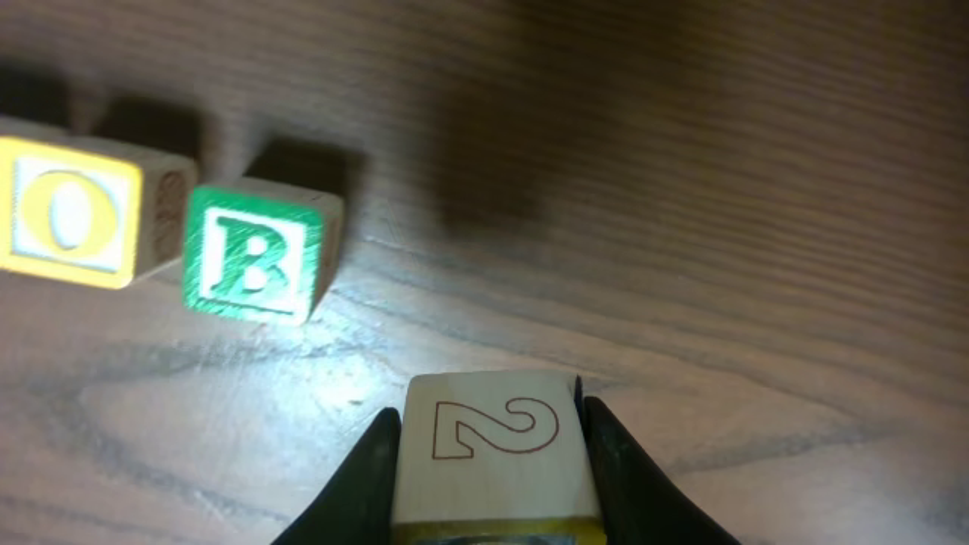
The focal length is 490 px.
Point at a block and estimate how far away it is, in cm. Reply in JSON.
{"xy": [495, 485], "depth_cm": 7.3}
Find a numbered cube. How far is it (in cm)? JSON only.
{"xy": [93, 194], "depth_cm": 10.8}
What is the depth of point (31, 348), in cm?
14.5
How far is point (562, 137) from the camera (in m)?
0.146
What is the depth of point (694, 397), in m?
0.174
